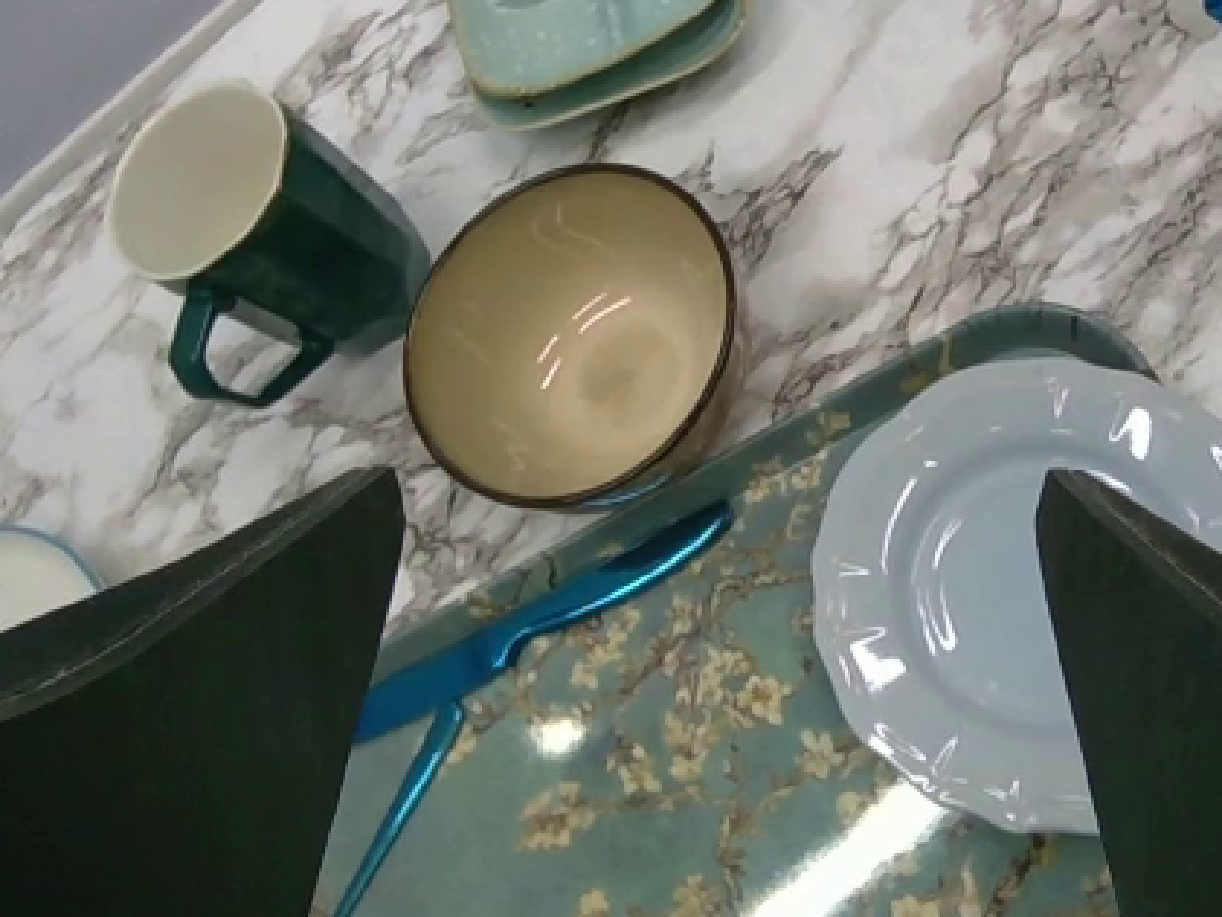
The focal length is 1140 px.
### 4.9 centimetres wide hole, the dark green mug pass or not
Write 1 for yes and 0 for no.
0

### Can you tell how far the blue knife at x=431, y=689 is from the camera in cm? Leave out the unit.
43.1

